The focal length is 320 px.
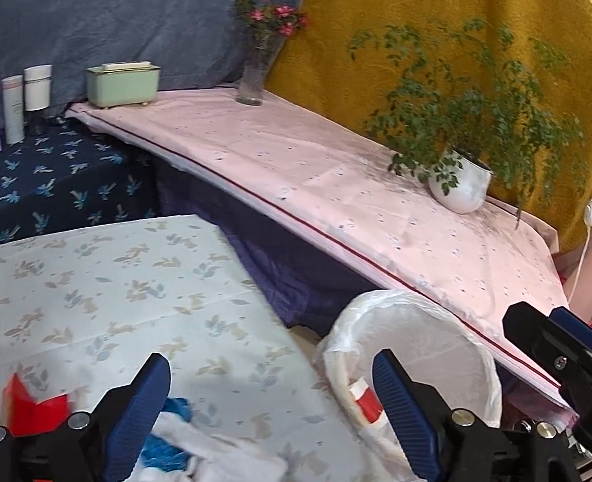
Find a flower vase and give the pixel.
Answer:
(255,69)

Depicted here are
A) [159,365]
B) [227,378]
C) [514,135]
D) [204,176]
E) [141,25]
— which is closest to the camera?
[159,365]

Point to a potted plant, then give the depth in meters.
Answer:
(460, 185), 0.689 meters

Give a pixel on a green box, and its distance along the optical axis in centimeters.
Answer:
[123, 83], 68.8 centimeters

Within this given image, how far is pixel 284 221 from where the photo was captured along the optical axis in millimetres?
497

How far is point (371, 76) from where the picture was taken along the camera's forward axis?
37.54 inches

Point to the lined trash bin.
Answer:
[414,346]

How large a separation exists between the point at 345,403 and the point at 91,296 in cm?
28.9

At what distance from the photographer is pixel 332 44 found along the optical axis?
957 millimetres

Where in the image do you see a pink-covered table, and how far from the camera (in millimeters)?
[346, 179], 669 millimeters

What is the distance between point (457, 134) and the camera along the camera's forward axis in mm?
727

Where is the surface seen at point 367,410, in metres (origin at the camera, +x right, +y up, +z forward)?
(0.114, -0.252, 0.426)

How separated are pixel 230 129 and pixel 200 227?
1.296 ft

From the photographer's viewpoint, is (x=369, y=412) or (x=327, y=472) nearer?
(x=327, y=472)

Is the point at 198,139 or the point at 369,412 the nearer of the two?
the point at 369,412

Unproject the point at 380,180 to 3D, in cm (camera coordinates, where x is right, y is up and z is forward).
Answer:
(20.3, 14.5, 73.6)

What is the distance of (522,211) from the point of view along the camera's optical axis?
33.06 inches

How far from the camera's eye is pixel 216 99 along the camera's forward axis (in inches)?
39.56

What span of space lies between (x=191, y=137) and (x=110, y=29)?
0.526m

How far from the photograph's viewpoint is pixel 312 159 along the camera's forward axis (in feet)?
2.342

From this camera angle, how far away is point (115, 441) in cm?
5.9

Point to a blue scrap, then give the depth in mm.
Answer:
(160, 445), 182 mm

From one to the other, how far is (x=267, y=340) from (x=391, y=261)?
22.6 cm
